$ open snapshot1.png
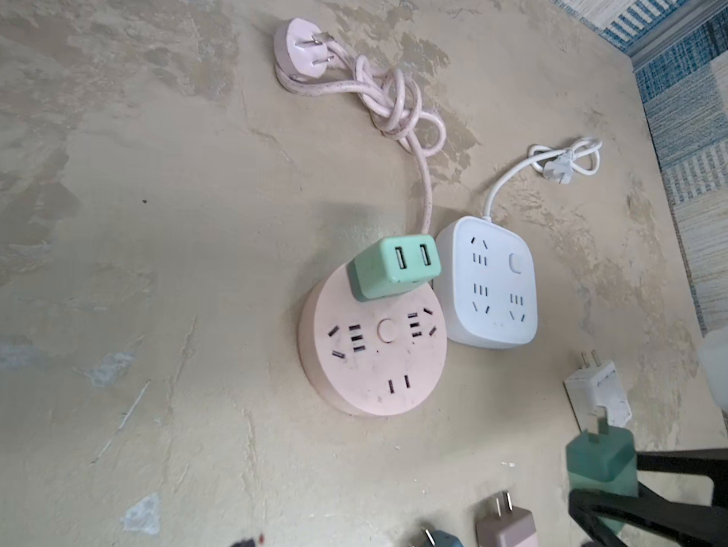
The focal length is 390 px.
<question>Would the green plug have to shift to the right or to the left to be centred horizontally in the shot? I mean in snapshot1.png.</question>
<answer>left</answer>
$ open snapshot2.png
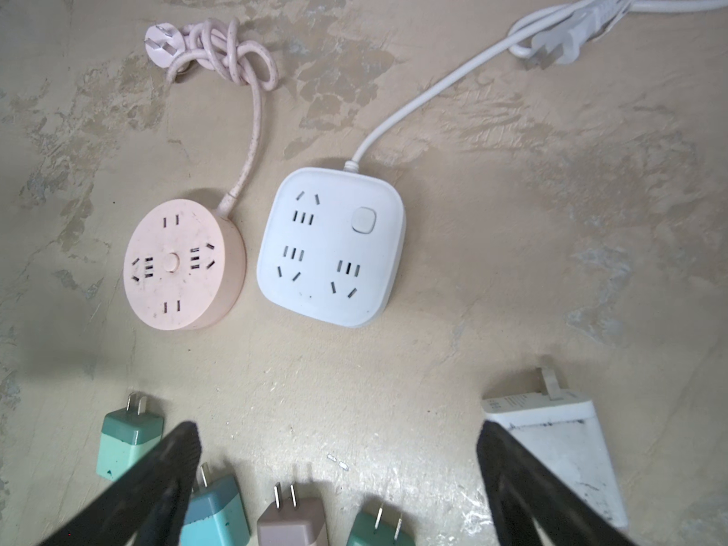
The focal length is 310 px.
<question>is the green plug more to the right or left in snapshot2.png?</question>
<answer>left</answer>
